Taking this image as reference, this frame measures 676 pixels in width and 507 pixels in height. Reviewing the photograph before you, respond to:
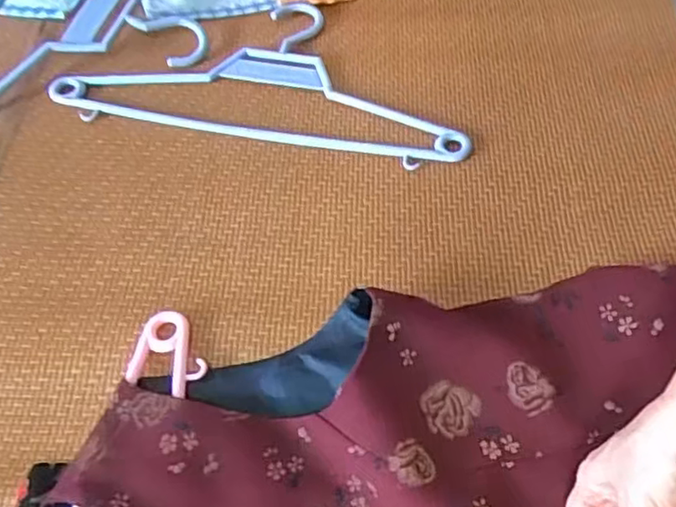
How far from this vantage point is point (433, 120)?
62.6 centimetres

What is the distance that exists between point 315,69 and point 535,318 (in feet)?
1.142

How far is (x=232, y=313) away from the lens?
537mm

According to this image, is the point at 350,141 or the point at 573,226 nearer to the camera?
the point at 573,226

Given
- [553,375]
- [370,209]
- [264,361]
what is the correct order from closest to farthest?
[553,375], [264,361], [370,209]

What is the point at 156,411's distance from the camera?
0.480 metres

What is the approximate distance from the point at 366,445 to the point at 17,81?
50.1 centimetres

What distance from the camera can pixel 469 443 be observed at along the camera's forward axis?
43.7 centimetres

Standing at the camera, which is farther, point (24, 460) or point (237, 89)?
point (237, 89)

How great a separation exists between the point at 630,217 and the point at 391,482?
12.21 inches

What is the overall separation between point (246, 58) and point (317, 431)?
1.304 ft

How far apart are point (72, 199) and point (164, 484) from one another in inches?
11.30

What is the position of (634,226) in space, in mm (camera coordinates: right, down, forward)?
(254, -23, 541)

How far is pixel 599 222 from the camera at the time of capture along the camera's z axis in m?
0.548

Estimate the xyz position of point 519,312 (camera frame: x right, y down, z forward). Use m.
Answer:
(0.140, 0.045, 0.492)

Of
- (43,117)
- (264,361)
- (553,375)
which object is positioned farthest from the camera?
(43,117)

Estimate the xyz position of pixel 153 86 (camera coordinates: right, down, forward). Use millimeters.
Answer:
(-183, -167, 674)

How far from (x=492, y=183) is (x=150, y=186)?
0.312 meters

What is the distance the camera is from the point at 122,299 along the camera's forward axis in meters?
0.552

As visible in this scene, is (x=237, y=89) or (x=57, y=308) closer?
(x=57, y=308)

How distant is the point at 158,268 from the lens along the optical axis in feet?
1.868

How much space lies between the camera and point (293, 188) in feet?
1.988

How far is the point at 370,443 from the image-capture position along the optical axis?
426 mm
